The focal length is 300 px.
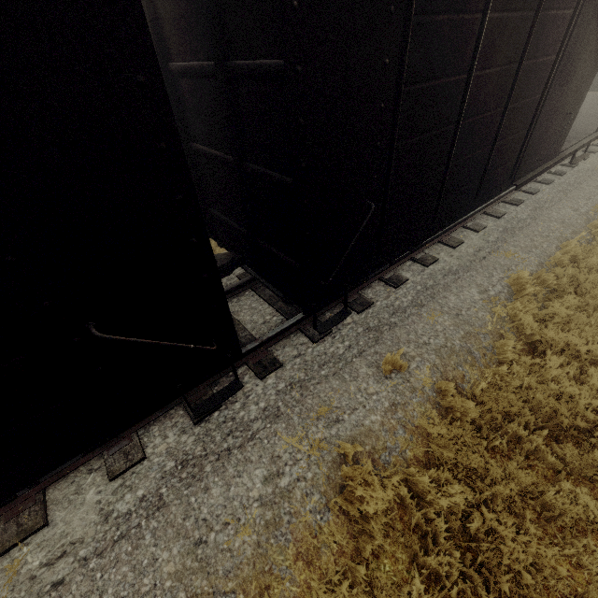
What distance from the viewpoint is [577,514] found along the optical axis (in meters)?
3.30

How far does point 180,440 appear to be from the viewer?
3.76 m

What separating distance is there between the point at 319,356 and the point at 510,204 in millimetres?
7352

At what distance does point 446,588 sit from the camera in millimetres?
2963

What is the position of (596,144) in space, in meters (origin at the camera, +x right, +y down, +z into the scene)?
(11.40, -5.92, 11.45)

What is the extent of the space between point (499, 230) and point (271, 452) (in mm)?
7210

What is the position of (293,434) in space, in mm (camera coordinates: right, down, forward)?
(-67, 1767, 3887)

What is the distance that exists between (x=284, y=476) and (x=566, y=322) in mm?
5490

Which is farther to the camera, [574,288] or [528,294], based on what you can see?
[574,288]

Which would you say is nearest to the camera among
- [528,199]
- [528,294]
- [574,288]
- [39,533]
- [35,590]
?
[35,590]

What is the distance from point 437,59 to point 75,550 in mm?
6225

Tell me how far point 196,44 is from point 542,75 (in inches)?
206

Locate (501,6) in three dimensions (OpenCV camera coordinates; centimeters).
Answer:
(222, -321, 328)

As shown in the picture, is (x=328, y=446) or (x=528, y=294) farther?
(x=528, y=294)

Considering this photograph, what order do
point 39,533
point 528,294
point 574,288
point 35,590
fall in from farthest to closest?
1. point 574,288
2. point 528,294
3. point 39,533
4. point 35,590

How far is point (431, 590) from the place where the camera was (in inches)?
122

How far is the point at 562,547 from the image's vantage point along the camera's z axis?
10.8 ft

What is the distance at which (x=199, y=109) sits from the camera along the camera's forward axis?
11.6ft

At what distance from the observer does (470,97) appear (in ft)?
12.3

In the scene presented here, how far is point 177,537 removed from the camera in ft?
10.3

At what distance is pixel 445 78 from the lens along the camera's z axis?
3.26 metres

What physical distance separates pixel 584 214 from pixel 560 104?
364 cm
